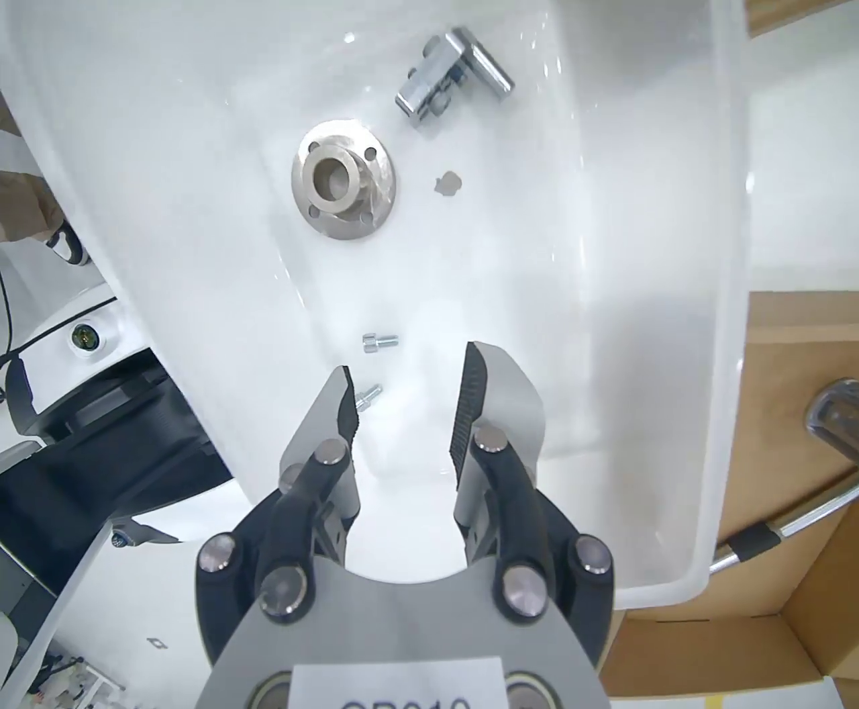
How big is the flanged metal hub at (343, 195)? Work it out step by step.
Real span ≈ 6.3 cm
Edge pixels: (343, 120), (343, 240)
Span in the image = 240 - 120 = 120 px
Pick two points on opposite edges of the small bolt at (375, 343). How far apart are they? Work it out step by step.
Real span ≈ 2.4 cm
Edge pixels: (363, 343), (398, 343)
Span in the image = 398 - 363 = 35 px
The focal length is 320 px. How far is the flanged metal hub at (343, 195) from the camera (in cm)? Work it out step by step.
Depth = focal length · real span / span in the image = 320 · 6.3 / 120 = 16.8 cm
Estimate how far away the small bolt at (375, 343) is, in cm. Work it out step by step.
Depth = focal length · real span / span in the image = 320 · 2.4 / 35 = 21.9 cm
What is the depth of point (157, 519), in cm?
68.6
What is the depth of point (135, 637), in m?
1.382
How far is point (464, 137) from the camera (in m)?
0.164
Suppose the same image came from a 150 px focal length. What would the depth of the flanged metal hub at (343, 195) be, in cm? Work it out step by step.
Depth = focal length · real span / span in the image = 150 · 6.3 / 120 = 7.9 cm
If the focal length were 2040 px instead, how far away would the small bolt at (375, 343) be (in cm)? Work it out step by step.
Depth = focal length · real span / span in the image = 2040 · 2.4 / 35 = 139.9 cm
